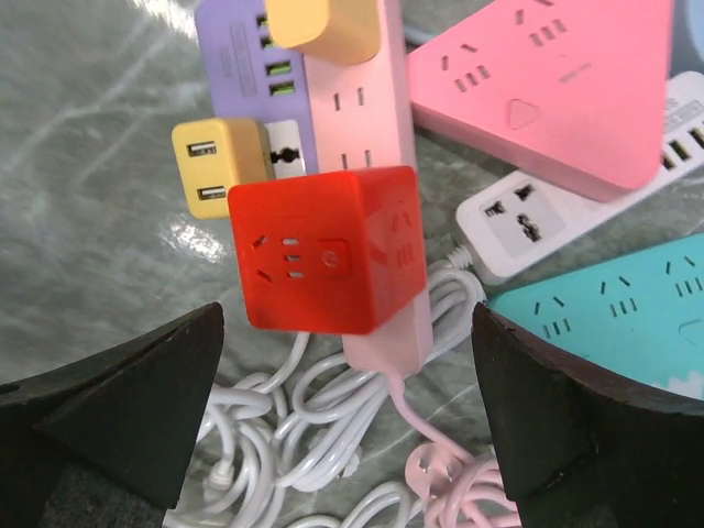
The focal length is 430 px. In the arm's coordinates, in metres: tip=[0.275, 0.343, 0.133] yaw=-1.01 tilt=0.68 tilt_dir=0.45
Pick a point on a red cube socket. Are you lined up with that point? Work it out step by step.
Red cube socket: at (331, 250)
Spot straight below the gripper: (344, 311)
Gap right in the image ≈ -0.004 m
Gap up in the image ≈ 0.022 m
Image right, in the arm's axes = (cos(yaw), sin(yaw)) = (cos(-1.01), sin(-1.01)) = (0.532, -0.847)
Image up, in the arm's axes = (-sin(yaw), cos(yaw)) = (0.847, 0.532)
Move = gap right × image right + gap up × image up = -0.004 × (0.532, -0.847) + 0.022 × (0.847, 0.532) = (0.017, 0.015) m
Target = tip + move = (0.275, 0.343) + (0.017, 0.015) = (0.292, 0.358) m
Length of the move = √(0.017² + 0.015²) = 0.023 m
Lined up (within 0.02 m)? 0.023 ≥ 0.02, so no
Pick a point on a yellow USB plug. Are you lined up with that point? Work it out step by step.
Yellow USB plug: at (338, 32)
Spot straight below the gripper: (344, 311)
Gap right in the image ≈ 0.000 m
Gap up in the image ≈ 0.099 m
Image right, in the arm's axes = (cos(yaw), sin(yaw)) = (cos(-1.01), sin(-1.01)) = (0.532, -0.847)
Image up, in the arm's axes = (-sin(yaw), cos(yaw)) = (0.847, 0.532)
Move = gap right × image right + gap up × image up = 0.000 × (0.532, -0.847) + 0.099 × (0.847, 0.532) = (0.084, 0.053) m
Target = tip + move = (0.275, 0.343) + (0.084, 0.053) = (0.359, 0.396) m
Length of the move = √(0.084² + 0.053²) = 0.099 m
Lined up (within 0.02 m)? 0.099 ≥ 0.02, so no
